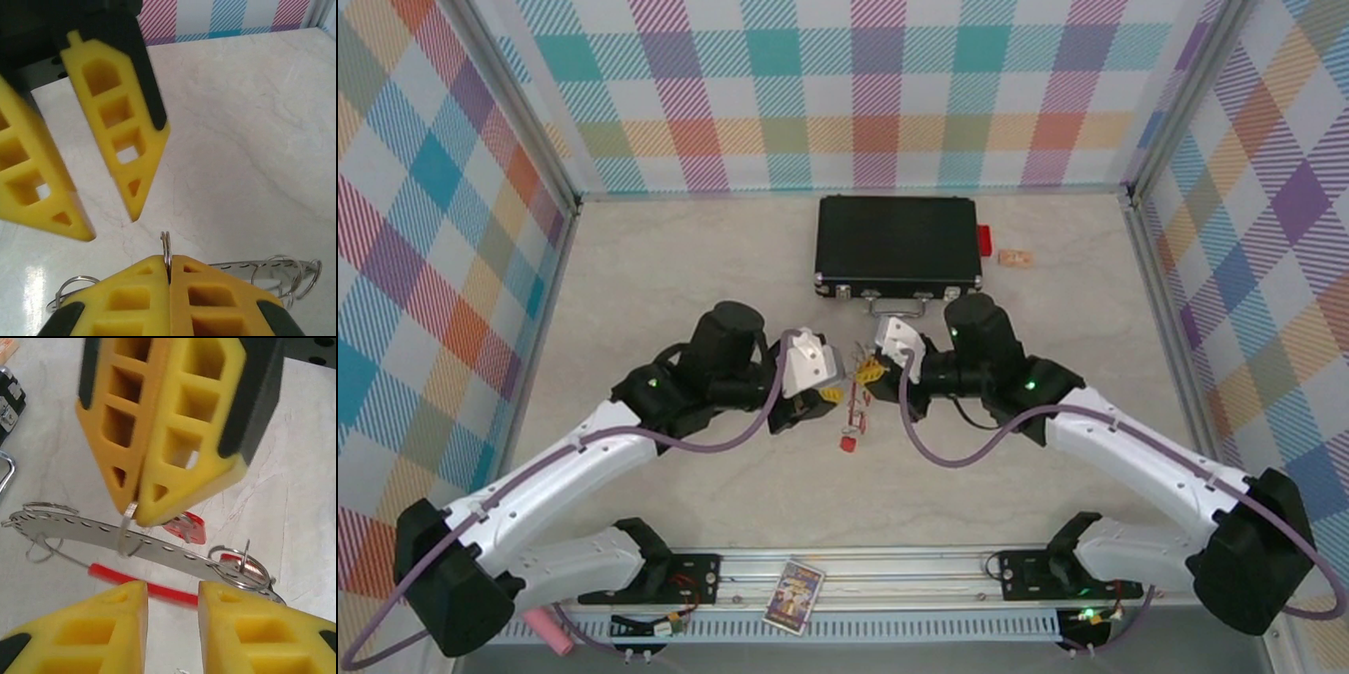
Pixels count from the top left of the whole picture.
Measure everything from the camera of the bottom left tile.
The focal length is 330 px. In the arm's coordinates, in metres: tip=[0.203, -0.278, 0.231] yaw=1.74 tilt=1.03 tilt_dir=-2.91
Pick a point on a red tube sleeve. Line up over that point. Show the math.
Red tube sleeve: at (173, 595)
Spot straight below the gripper: (201, 654)
Error right in the picture ≈ -0.022 m
Error up in the picture ≈ 0.049 m
Picture right, in the arm's axes = (cos(yaw), sin(yaw)) = (cos(1.74), sin(1.74)) = (-0.168, 0.986)
Picture up, in the arm's axes = (-sin(yaw), cos(yaw)) = (-0.986, -0.168)
Move = error right · picture right + error up · picture up = -0.022 · (-0.168, 0.986) + 0.049 · (-0.986, -0.168) = (-0.045, -0.030) m
New position = tip + move = (0.203, -0.278) + (-0.045, -0.030) = (0.158, -0.308) m
Distance to move = √((-0.045)² + (-0.030)²) = 0.054 m
Already lined up (within 0.02 m)? 0.054 ≥ 0.02, so no
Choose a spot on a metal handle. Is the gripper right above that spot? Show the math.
Metal handle: at (0, 489)
Spot straight below the gripper: (201, 654)
Error right in the picture ≈ -0.218 m
Error up in the picture ≈ 0.169 m
Picture right, in the arm's axes = (cos(yaw), sin(yaw)) = (cos(1.74), sin(1.74)) = (-0.168, 0.986)
Picture up, in the arm's axes = (-sin(yaw), cos(yaw)) = (-0.986, -0.168)
Move = error right · picture right + error up · picture up = -0.218 · (-0.168, 0.986) + 0.169 · (-0.986, -0.168) = (-0.130, -0.243) m
New position = tip + move = (0.203, -0.278) + (-0.130, -0.243) = (0.073, -0.521) m
Distance to move = √((-0.130)² + (-0.243)²) = 0.276 m
Lined up (within 0.02 m)? 0.276 ≥ 0.02, so no
